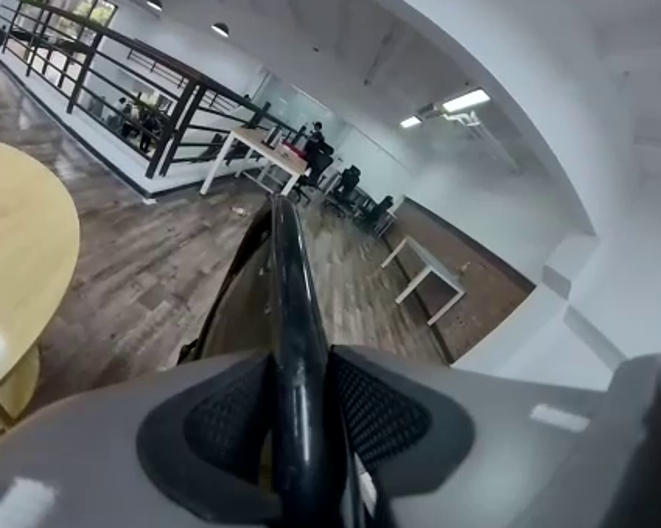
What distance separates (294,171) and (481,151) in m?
4.610

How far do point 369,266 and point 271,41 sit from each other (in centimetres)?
587.0

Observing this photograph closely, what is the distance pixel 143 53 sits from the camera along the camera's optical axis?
0.994 m

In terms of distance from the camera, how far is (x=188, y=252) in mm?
1393

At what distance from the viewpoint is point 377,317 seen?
8.506 feet

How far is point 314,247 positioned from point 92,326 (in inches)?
96.76

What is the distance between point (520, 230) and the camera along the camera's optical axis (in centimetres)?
283.3

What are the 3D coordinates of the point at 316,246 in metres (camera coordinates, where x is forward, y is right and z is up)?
(3.032, -0.180, 0.231)

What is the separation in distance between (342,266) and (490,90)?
242.6cm

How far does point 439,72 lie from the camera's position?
3227 millimetres

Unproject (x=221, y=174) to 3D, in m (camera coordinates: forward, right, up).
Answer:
(2.581, -1.348, 1.105)

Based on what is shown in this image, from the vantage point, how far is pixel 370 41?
340.4cm

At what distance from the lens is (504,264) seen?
284.9 cm

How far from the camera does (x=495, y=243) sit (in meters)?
3.149

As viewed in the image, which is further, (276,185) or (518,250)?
(276,185)

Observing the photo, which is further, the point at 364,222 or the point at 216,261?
the point at 364,222

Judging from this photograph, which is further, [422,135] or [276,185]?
[422,135]
